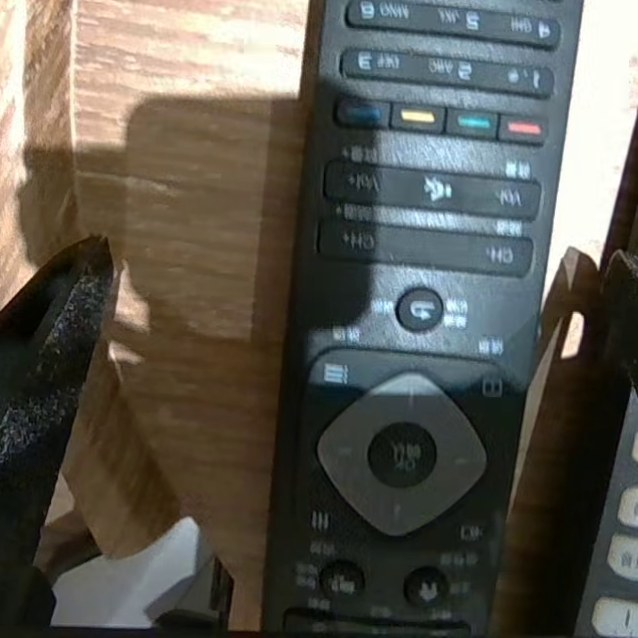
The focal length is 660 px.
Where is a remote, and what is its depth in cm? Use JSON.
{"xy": [443, 42], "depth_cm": 11.4}
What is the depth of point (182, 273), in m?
0.139
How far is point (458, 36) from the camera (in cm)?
11.3
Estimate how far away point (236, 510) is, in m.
0.144
